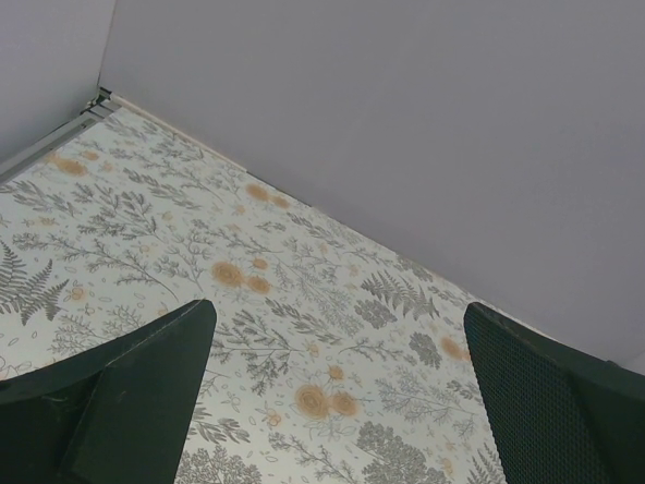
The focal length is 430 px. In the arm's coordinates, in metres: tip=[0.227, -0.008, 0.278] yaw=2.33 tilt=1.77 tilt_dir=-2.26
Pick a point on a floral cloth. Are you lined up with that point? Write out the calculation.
Floral cloth: pixel (340, 409)
Spot straight below the gripper: below the image
Offset right in the image ~ 0.160 m
Offset up in the image ~ 0.167 m
Image right, in the arm's axes = (cos(yaw), sin(yaw)) = (cos(2.33), sin(2.33)) = (-0.688, 0.725)
Image up, in the arm's axes = (-sin(yaw), cos(yaw)) = (-0.725, -0.688)
Move = offset right * image right + offset up * image up = 0.160 * (-0.688, 0.725) + 0.167 * (-0.725, -0.688) = (-0.231, 0.001) m
New position = tip + move = (0.227, -0.008) + (-0.231, 0.001) = (-0.004, -0.007) m
Length of the move = sqrt((-0.231)**2 + 0.001**2) = 0.231 m
Lined up (within 0.02 m)? 0.231 >= 0.02, so no
